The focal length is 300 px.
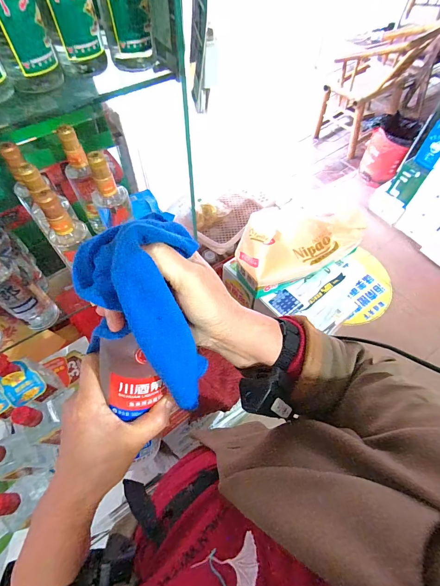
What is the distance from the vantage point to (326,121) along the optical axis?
227.2 centimetres

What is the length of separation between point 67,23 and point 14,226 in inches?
18.55

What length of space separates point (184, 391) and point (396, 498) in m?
0.17

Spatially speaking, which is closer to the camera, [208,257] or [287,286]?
[287,286]

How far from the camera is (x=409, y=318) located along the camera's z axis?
1.48 m

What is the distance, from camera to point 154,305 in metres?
0.21

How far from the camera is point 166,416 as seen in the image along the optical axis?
11.25 inches

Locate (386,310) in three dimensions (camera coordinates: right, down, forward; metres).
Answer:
(0.842, 0.088, 1.526)

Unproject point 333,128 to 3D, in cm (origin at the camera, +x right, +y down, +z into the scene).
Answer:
(86.1, -124.6, 228.3)

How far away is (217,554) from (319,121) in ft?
8.70

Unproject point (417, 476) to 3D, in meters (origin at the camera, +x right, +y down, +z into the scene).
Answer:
(0.125, 0.117, 0.192)

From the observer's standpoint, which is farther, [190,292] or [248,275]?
[248,275]

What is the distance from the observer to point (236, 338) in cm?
27.1

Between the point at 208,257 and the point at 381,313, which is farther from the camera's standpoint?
the point at 381,313

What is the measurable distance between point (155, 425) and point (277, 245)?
493 millimetres

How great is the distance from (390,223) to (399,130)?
0.57 m

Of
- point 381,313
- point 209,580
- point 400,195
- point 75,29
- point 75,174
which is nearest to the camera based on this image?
point 209,580

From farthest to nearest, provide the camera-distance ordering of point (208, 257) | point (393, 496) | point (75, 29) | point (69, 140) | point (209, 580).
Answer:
point (208, 257), point (69, 140), point (75, 29), point (209, 580), point (393, 496)

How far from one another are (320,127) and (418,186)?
3.451 ft

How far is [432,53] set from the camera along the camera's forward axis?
1882 millimetres

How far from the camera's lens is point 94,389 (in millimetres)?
276

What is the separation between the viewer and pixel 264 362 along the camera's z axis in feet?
0.99

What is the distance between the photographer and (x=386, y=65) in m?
2.04
